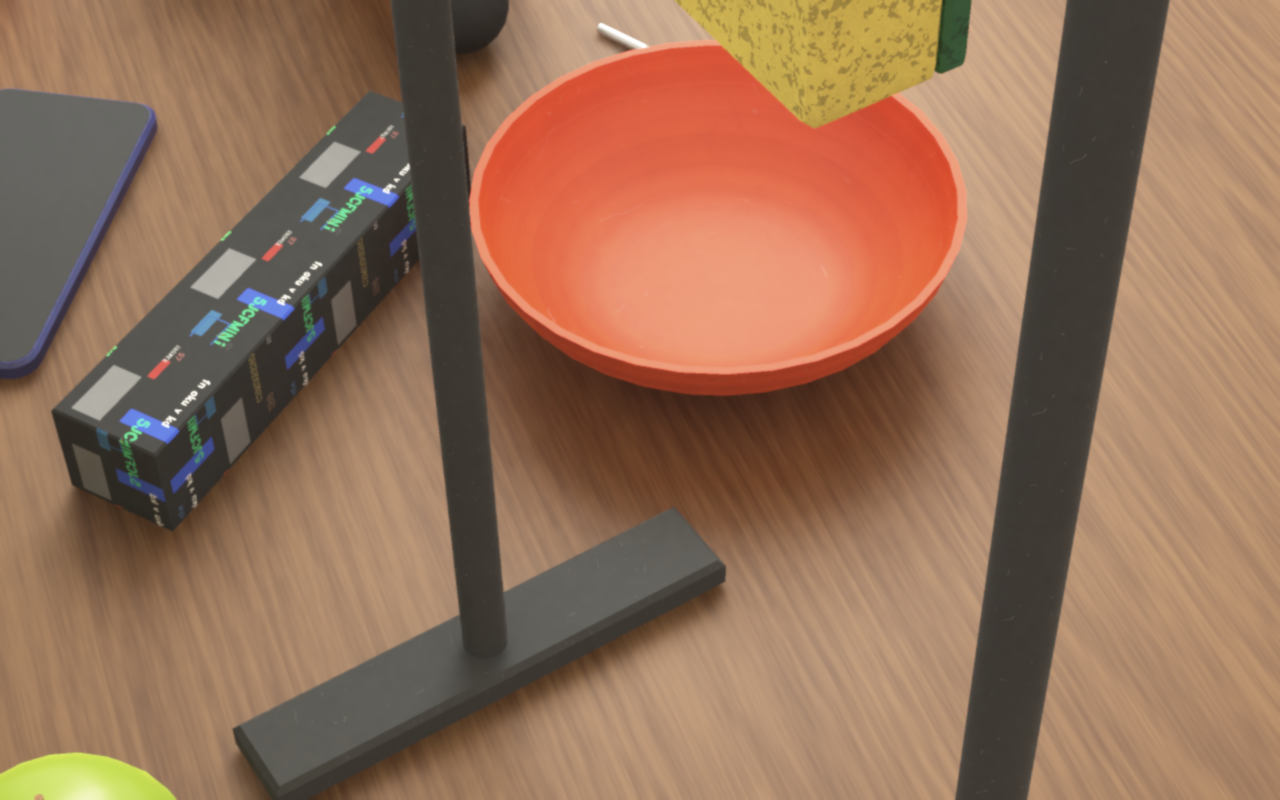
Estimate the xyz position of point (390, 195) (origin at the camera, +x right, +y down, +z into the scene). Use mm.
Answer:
(-88, -72, 854)

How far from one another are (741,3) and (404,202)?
440 millimetres

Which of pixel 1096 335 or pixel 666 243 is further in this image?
pixel 666 243

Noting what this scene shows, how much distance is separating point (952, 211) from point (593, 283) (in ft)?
0.428

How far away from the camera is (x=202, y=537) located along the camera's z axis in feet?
2.616

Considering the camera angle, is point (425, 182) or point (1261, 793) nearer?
point (425, 182)

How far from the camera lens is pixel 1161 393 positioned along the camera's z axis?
32.88 inches

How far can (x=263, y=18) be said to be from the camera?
3.237ft

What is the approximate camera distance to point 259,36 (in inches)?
38.53

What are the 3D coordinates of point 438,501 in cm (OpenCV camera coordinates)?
(-6.7, 3.4, 80.6)

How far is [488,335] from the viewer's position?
860 millimetres

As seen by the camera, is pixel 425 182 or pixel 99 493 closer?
pixel 425 182

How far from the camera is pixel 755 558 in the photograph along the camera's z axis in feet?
2.584

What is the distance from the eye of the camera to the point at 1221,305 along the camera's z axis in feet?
2.835

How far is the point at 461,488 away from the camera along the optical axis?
0.688m

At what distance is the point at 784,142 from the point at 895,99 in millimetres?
49

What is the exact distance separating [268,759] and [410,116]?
8.91 inches
